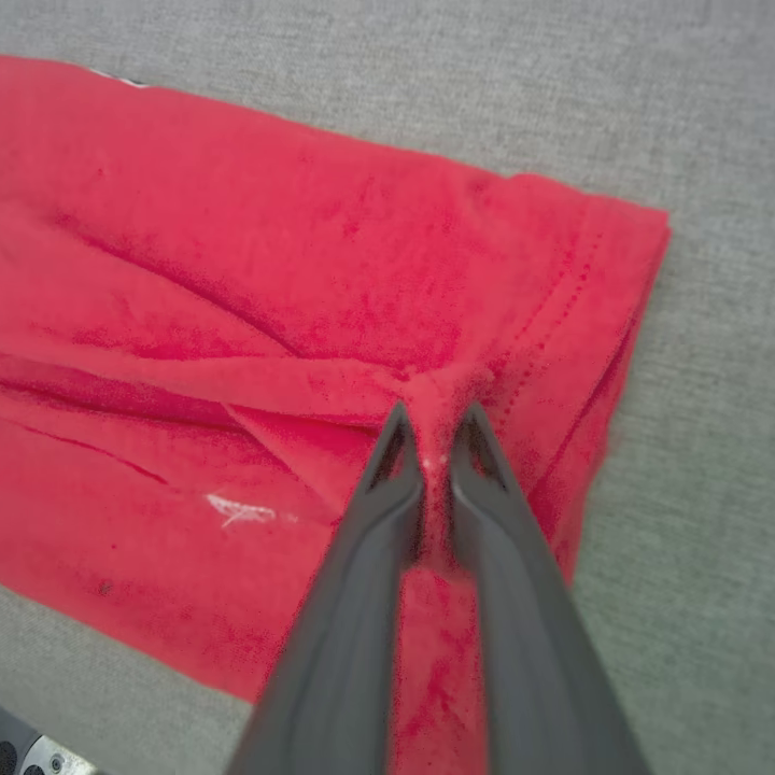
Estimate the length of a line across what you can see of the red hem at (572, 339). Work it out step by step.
Actual span ≈ 5.7 cm
Edges: (520, 442), (641, 207)
Span in pixels = √((641 − 520)² + (442 − 207)²) = 264 px
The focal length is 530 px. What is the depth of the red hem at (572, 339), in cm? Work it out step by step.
Depth = focal length × actual span ÷ span in pixels = 530 × 5.7 ÷ 264 = 11.4 cm
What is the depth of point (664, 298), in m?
0.121
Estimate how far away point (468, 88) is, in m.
0.138
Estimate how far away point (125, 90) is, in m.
0.149
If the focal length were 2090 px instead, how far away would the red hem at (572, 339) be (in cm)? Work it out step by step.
Depth = focal length × actual span ÷ span in pixels = 2090 × 5.7 ÷ 264 = 45.1 cm
